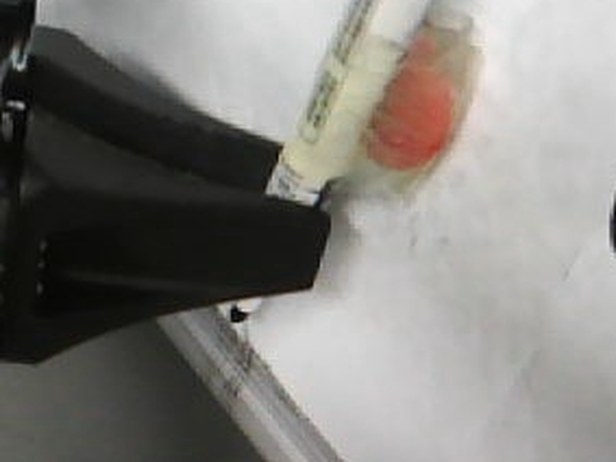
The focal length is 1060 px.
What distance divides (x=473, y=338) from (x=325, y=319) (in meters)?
0.048

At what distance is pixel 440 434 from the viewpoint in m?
0.257

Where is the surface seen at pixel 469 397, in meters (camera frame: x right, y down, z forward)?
(0.038, 0.039, 0.249)

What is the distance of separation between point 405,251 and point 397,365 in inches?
1.15

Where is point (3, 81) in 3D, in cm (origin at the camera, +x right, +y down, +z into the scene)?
(-6.7, -3.3, 23.6)

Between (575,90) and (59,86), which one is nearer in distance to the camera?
(575,90)

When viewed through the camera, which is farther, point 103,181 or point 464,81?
point 464,81

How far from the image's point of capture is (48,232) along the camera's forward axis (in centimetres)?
21.5

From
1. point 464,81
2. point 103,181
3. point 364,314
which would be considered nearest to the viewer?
point 103,181

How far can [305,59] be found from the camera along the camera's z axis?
269 millimetres

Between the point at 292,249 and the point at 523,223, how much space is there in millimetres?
50

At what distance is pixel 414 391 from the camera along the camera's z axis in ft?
0.856

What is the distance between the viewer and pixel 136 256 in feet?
0.760

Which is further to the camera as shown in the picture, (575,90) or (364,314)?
(364,314)

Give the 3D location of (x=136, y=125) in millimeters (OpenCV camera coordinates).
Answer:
(-40, -24, 247)

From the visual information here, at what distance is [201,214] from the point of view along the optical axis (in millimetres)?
227

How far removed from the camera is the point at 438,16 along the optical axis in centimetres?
23.8

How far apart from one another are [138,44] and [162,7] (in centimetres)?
1.6

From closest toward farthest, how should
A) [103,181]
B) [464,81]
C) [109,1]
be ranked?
[103,181] < [464,81] < [109,1]

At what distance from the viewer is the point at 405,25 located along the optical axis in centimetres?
22.0

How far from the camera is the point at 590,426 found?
0.746 ft

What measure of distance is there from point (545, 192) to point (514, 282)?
2.1 cm

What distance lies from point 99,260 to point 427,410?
0.088 m
